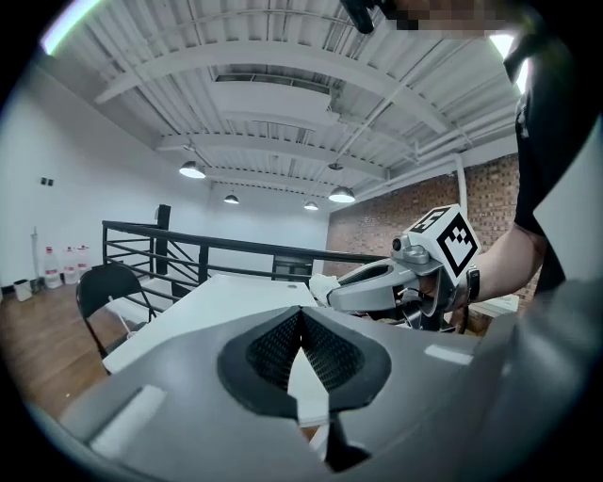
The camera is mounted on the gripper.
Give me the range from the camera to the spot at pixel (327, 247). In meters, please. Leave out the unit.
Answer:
5.800
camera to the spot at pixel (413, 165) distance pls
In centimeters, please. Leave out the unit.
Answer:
221.3
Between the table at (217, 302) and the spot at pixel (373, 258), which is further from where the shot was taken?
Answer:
spot at pixel (373, 258)
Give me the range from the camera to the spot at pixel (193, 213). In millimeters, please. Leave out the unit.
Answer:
4179
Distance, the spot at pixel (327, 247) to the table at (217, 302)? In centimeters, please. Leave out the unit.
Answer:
548.5
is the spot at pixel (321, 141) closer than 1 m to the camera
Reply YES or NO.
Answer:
NO
